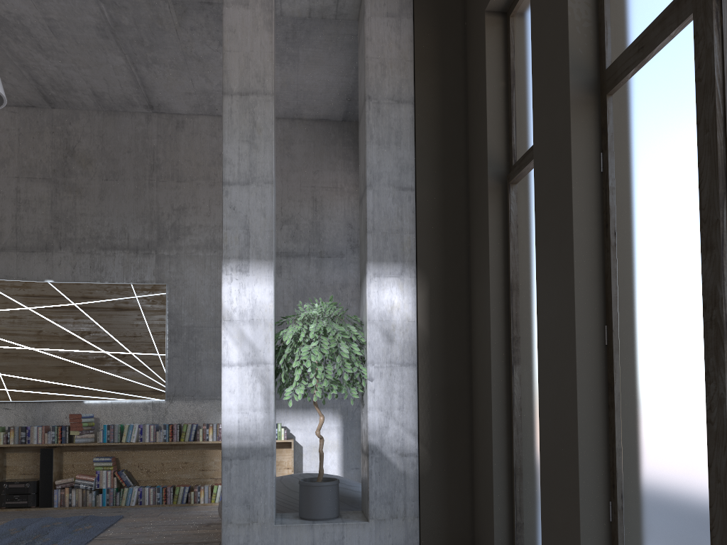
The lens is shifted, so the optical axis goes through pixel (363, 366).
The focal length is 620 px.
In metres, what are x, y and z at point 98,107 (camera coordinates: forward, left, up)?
(8.08, 3.44, 3.36)

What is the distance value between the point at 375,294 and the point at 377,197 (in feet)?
2.61

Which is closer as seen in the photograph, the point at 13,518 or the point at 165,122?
the point at 13,518

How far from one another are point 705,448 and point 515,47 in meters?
3.43

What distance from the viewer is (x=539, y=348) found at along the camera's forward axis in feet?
12.1

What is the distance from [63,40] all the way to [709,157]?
21.9ft

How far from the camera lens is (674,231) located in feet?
8.95

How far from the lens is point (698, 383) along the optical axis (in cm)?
256

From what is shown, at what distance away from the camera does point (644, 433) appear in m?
2.96

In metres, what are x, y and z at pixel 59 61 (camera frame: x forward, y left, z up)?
(6.97, 3.40, 3.41)

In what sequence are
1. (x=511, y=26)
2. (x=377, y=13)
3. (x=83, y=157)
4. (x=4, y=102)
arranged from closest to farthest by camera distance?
(x=4, y=102), (x=511, y=26), (x=377, y=13), (x=83, y=157)

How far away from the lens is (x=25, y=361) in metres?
7.80

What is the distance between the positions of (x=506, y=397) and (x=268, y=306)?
1965mm

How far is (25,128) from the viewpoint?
8042 mm

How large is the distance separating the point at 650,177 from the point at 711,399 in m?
1.13

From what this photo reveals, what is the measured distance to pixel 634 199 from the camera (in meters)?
3.04

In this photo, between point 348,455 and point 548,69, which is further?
point 348,455

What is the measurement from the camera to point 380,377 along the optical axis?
16.4 ft

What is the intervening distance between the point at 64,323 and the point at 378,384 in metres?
4.94

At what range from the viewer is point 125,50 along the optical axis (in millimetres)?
6747

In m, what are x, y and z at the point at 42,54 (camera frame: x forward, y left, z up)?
(6.83, 3.52, 3.42)

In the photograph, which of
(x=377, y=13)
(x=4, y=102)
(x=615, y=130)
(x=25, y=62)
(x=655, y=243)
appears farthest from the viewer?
(x=25, y=62)

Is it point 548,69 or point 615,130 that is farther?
point 548,69
